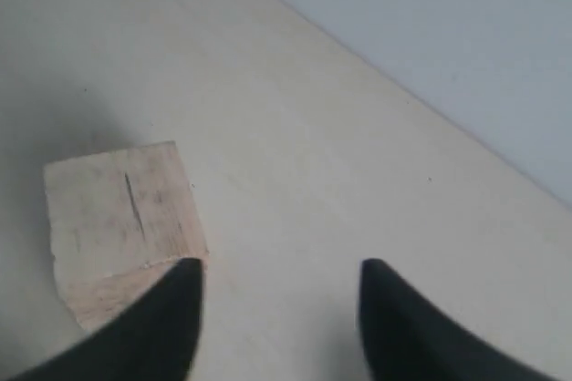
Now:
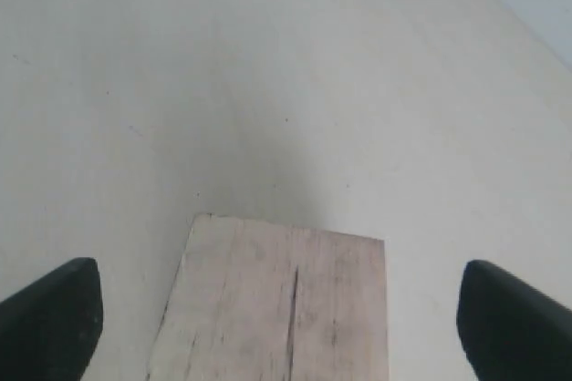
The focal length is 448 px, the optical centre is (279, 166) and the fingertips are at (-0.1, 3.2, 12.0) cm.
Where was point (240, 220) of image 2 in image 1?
[76, 158]
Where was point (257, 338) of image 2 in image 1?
[114, 216]
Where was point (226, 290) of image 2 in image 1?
[84, 199]
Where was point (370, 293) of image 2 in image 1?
[173, 169]
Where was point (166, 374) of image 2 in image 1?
[66, 252]
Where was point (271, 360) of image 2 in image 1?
[126, 223]
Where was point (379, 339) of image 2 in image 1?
[185, 190]
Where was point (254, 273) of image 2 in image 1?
[98, 185]
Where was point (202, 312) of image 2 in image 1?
[74, 215]
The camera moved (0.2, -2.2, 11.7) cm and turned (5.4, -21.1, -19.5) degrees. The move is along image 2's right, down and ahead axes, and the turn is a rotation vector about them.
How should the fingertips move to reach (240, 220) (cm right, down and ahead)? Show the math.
Match in image 1: (76, 158)
Lens distortion: small
Corrected for the turn = (76, 158) rotated by (-5.4, 21.1, 19.5) degrees = (257, 164)
Parallax in y = 164 - 220 = -56 px
Pixels from centre = 164 - 166 = -2 px
Depth = (focal length * move down - pixels from centre * move ahead) / parallax = (448 * (-2.2) - (-2) * 11.7) / (-56) = (-985.6 - (-23.4)) / (-56) = -962.2 / (-56) = 17.2 cm
Right of the camera = (x - centre x) * depth / focal length = (240 - 279) * 17.2 / 448 = -1.5 cm
Down from the camera = (y - centre y) * depth / focal length = (220 - 166) * 17.2 / 448 = 2.1 cm
From the fingertips = (right, down, depth) - fingertips = (-1.5, 2.1, 17.2) - (-0.1, 3.2, 12.0) = (-1.4, -1.1, 5.2) cm
Between the fingers? no
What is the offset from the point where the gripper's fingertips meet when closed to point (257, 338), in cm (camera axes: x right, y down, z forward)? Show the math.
Match in image 1: (114, 216)
Lens distortion: small
Corrected for the turn = (114, 216) rotated by (-5.4, 21.1, 19.5) degrees = (269, 226)
Parallax in y = 226 - 338 = -112 px
Pixels from centre = 226 - 166 = 60 px
Depth = (focal length * move down - pixels from centre * move ahead) / parallax = (448 * (-2.2) - 60 * 11.7) / (-112) = (-985.6 - 702) / (-112) = -1687.6 / (-112) = 15.1 cm
Right of the camera = (x - centre x) * depth / focal length = (257 - 279) * 15.1 / 448 = -0.7 cm
Down from the camera = (y - centre y) * depth / focal length = (338 - 166) * 15.1 / 448 = 5.8 cm
From the fingertips = (right, down, depth) - fingertips = (-0.7, 5.8, 15.1) - (-0.1, 3.2, 12.0) = (-0.6, 2.6, 3.1) cm
Between the fingers? no
